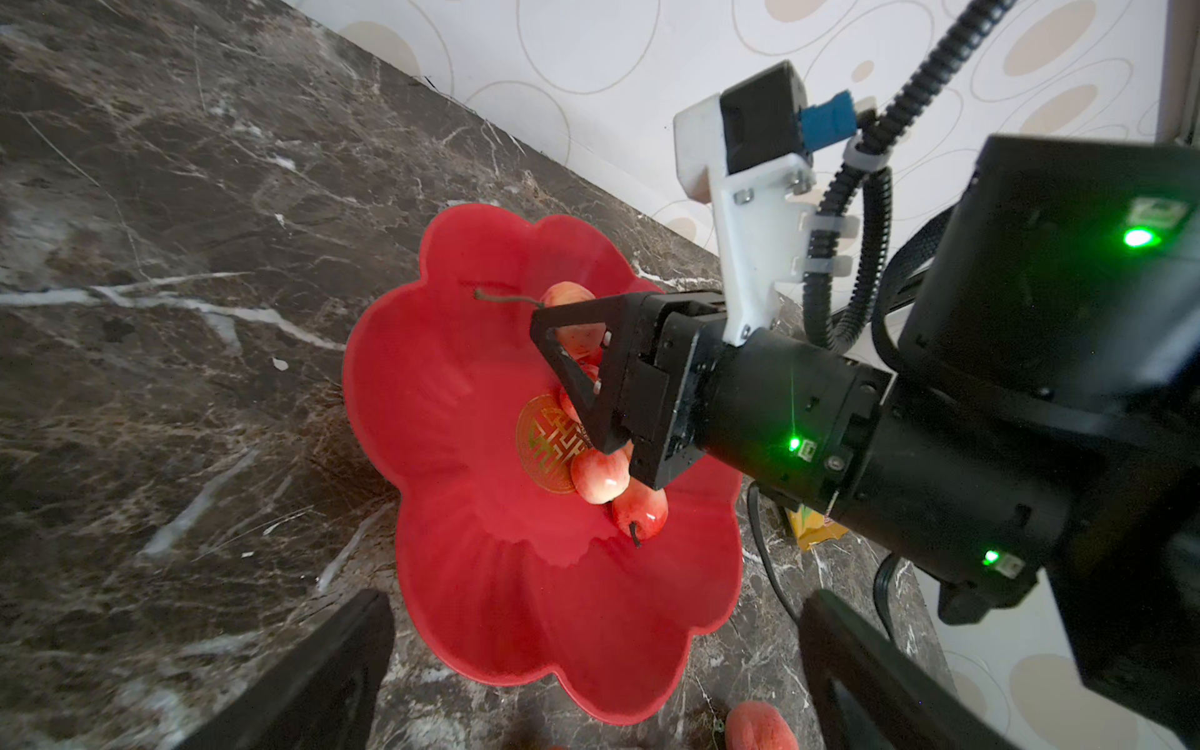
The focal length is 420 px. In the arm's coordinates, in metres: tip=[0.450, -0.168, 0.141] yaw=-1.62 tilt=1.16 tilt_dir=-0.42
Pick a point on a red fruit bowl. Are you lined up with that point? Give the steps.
Red fruit bowl: at (535, 595)
Going straight down, the gripper lands at: (450, 627)
Error right in the picture ~ 0.053 m
Error up in the picture ~ 0.016 m
Picture right, in the arm's axes = (cos(yaw), sin(yaw)) = (cos(-1.62), sin(-1.62)) = (-0.049, -0.999)
Picture up, in the arm's axes = (-sin(yaw), cos(yaw)) = (0.999, -0.049)
Move = error right * picture right + error up * picture up = 0.053 * (-0.049, -0.999) + 0.016 * (0.999, -0.049) = (0.013, -0.054) m
Goal = tip + move = (0.450, -0.168) + (0.013, -0.054) = (0.463, -0.222) m
Length of the move = sqrt(0.013**2 + (-0.054)**2) = 0.056 m
Lined up (within 0.02 m)? 0.056 >= 0.02, so no
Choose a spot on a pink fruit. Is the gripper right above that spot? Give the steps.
Pink fruit: at (597, 472)
Going straight down, the gripper lands at: (450, 627)
Error right in the picture ~ 0.081 m
Error up in the picture ~ 0.076 m
Picture right, in the arm's axes = (cos(yaw), sin(yaw)) = (cos(-1.62), sin(-1.62)) = (-0.049, -0.999)
Picture up, in the arm's axes = (-sin(yaw), cos(yaw)) = (0.999, -0.049)
Move = error right * picture right + error up * picture up = 0.081 * (-0.049, -0.999) + 0.076 * (0.999, -0.049) = (0.072, -0.085) m
Goal = tip + move = (0.450, -0.168) + (0.072, -0.085) = (0.522, -0.253) m
Length of the move = sqrt(0.072**2 + (-0.085)**2) = 0.111 m
Lined up (within 0.02 m)? 0.111 >= 0.02, so no
